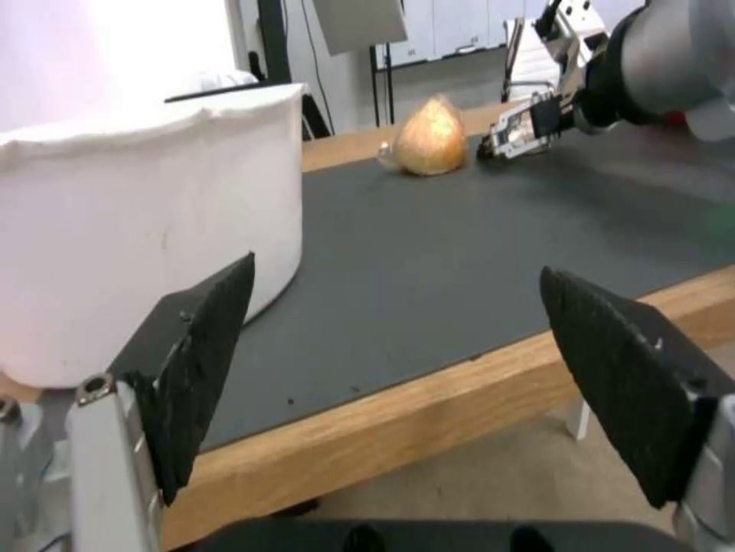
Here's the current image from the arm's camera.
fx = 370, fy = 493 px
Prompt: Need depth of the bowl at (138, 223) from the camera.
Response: Around 16.8 cm.

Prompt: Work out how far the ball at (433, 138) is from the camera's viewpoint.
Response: 41.0 cm from the camera.

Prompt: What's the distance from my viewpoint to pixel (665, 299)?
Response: That's 20.7 cm.

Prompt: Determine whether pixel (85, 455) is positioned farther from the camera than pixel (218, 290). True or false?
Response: False

